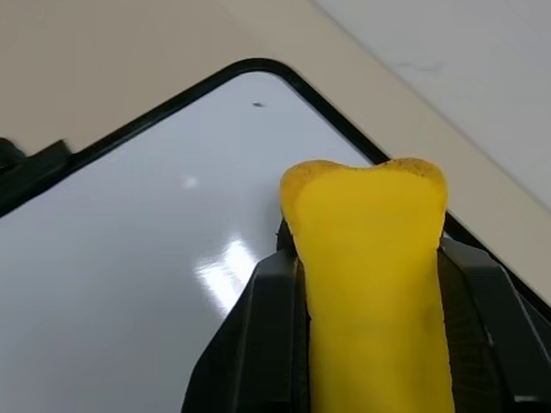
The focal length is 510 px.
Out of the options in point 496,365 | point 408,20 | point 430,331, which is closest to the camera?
point 496,365

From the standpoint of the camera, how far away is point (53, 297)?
0.383 ft

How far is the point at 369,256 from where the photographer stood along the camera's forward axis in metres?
0.091

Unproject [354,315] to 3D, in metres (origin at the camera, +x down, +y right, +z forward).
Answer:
(0.019, 0.013, 0.085)

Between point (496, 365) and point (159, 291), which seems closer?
point (496, 365)

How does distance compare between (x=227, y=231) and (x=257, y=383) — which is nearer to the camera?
(x=257, y=383)

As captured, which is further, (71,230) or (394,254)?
(71,230)

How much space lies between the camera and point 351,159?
0.131 m

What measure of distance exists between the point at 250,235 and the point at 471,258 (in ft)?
0.170

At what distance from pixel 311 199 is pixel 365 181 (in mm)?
11

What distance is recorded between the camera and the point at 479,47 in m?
0.349

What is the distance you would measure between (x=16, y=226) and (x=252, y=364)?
0.084m

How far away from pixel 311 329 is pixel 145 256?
0.051 meters

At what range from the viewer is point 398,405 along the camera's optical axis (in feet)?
0.256

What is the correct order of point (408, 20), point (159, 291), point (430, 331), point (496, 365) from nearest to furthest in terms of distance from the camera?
point (496, 365)
point (430, 331)
point (159, 291)
point (408, 20)

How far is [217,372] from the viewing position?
68 mm

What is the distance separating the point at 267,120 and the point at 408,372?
78 mm

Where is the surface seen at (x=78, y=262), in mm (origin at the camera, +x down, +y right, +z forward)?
(13, -45, 120)

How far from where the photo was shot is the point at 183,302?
0.115m

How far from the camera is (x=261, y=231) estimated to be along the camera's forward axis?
4.80 inches

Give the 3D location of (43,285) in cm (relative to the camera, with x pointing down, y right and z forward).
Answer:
(1.8, -5.2, 11.8)

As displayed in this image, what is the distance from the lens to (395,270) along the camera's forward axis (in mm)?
89

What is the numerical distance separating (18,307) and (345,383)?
7.6 centimetres
